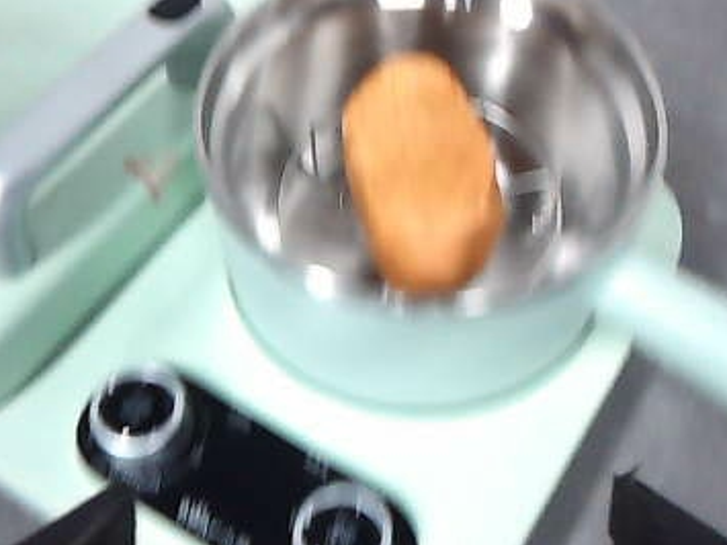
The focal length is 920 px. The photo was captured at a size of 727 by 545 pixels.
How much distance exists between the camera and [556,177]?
341mm

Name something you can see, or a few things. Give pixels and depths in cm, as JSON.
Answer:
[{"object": "orange-brown potato", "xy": [424, 169], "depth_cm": 30.1}]

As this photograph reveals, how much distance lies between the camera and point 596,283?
29.1 cm

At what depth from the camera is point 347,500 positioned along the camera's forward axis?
0.304 meters

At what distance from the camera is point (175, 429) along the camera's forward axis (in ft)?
1.044

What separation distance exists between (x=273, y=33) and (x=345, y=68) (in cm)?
3.3

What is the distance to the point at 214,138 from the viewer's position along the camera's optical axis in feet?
1.023

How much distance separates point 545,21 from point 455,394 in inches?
5.37

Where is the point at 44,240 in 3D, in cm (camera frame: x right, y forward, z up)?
(-11.6, 33.8, 1.2)

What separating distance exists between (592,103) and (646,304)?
77mm

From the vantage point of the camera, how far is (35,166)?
0.316m

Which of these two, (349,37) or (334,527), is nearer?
(334,527)

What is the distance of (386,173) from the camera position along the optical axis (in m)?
0.303

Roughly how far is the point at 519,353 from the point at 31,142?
0.593 ft

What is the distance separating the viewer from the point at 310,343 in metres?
0.312

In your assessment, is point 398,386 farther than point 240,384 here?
No

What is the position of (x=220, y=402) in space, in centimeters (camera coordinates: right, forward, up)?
(-5.3, 34.2, -4.8)

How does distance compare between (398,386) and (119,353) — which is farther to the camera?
(119,353)
